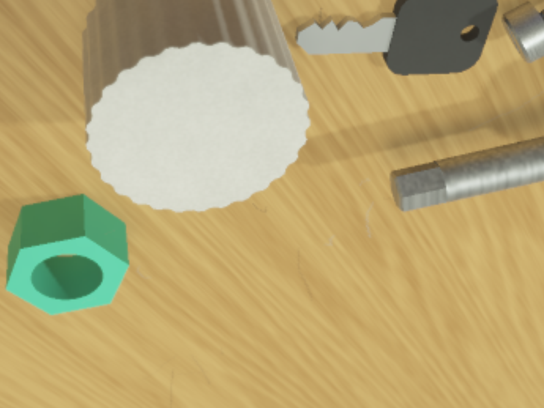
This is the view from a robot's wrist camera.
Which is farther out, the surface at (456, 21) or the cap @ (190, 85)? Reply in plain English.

The surface at (456, 21) sits farther back.

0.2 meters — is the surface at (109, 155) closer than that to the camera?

Yes

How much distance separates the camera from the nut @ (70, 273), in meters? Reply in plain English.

Depth: 0.201 meters.

